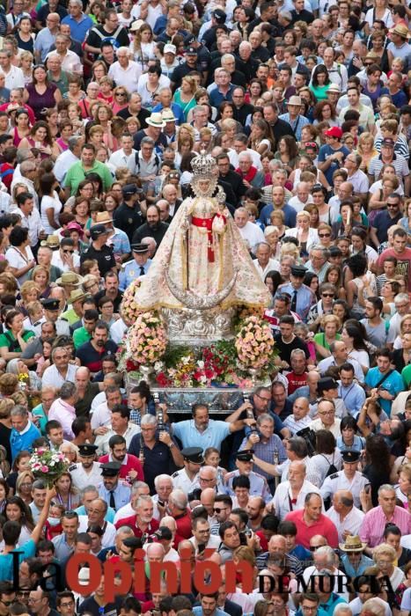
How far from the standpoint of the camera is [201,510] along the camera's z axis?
24688 millimetres

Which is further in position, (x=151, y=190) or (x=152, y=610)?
(x=151, y=190)

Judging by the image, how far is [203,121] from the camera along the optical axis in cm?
3491

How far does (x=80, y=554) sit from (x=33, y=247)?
354 inches

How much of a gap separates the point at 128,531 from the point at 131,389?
4203 millimetres

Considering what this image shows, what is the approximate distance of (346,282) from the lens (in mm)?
30891

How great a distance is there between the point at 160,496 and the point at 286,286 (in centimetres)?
564

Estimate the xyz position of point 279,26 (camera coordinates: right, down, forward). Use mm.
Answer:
(1193, -4537, 38844)

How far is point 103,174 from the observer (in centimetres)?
3328

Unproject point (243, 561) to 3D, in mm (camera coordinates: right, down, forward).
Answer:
(374, 2511, 23812)

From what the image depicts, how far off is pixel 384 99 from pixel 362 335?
24.2 ft

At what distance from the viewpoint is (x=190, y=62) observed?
36.9m

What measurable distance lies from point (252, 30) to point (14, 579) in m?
16.7

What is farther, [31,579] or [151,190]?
[151,190]

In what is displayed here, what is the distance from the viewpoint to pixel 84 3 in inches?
1558

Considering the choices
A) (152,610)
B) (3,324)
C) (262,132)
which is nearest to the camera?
(152,610)

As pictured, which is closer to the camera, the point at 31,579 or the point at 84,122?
the point at 31,579

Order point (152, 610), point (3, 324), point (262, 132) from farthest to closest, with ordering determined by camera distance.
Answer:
point (262, 132), point (3, 324), point (152, 610)

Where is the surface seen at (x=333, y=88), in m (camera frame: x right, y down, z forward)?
(1.92, -3.31, 36.25)

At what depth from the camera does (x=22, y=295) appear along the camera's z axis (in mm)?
29906

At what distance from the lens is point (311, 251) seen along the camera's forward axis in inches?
1225

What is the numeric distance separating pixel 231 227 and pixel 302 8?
11244 millimetres

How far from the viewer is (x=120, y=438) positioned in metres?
26.3
